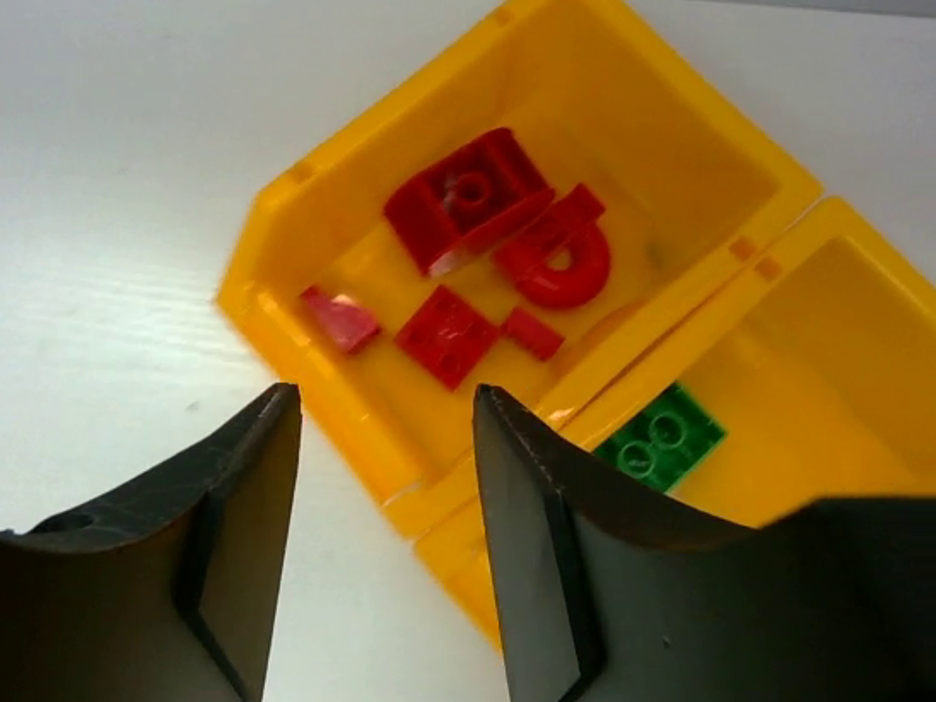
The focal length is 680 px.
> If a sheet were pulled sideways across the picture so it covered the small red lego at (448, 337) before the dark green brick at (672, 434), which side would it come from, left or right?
left
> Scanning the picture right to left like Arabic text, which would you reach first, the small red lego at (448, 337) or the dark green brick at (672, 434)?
the dark green brick
